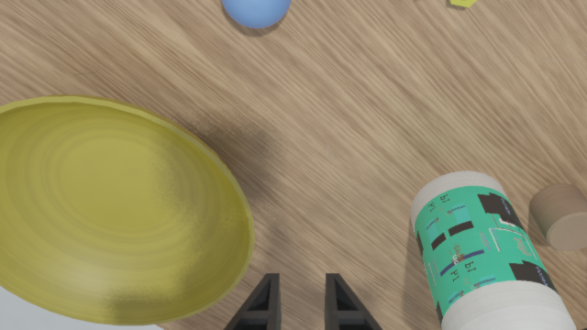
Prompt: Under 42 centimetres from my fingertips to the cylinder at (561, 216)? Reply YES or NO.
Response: YES

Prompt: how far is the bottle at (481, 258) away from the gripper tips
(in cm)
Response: 18.6

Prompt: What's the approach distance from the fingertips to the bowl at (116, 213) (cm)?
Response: 18.0

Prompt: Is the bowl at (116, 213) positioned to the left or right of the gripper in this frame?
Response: left

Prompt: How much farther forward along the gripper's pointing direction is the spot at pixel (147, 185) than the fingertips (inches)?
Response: 7.1

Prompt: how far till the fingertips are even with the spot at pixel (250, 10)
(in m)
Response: 0.154

